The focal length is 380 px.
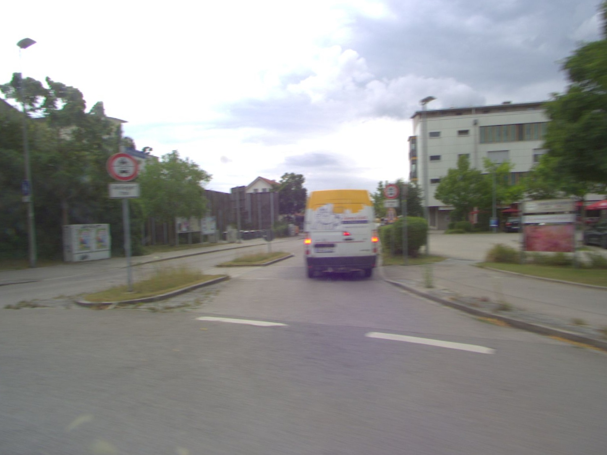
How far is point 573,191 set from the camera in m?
19.5

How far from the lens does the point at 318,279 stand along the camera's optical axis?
10745 mm

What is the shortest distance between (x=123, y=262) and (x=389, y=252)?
454 inches

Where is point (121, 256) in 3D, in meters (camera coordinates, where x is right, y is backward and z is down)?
(-9.00, -18.98, 1.38)

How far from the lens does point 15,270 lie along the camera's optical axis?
13860mm

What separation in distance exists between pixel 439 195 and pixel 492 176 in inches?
234

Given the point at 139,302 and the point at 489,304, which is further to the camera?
the point at 139,302

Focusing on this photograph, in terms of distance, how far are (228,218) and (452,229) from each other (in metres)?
25.9

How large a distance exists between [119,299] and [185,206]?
18169 millimetres

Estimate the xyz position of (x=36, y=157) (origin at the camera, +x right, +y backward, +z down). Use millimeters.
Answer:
(-12262, -17803, -3072)

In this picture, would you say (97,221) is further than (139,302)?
Yes

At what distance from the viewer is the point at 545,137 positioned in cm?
950

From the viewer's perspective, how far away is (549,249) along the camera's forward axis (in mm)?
10556

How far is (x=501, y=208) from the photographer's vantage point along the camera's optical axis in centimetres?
3913

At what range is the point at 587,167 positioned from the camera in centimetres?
818

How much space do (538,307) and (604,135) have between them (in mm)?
3512

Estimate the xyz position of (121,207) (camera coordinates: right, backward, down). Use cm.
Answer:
(-909, -1920, -94)

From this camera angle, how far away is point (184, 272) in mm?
10201

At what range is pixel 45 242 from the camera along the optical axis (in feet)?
57.4

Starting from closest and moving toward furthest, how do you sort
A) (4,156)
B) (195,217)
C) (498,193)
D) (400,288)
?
(400,288), (4,156), (195,217), (498,193)

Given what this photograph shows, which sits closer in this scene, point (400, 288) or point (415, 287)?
point (415, 287)

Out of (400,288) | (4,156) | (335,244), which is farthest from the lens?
(4,156)

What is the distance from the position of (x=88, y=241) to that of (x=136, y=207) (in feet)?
10.2
